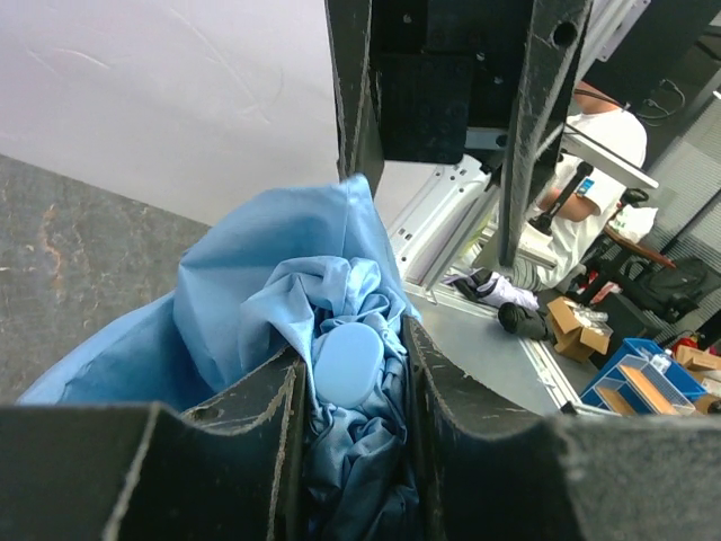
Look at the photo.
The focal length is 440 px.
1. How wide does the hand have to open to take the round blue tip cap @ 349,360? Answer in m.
0.016 m.
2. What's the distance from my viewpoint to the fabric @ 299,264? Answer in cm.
14.8 cm.
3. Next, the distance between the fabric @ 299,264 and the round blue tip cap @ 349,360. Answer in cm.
4.9 cm.
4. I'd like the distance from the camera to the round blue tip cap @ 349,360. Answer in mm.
110 mm.
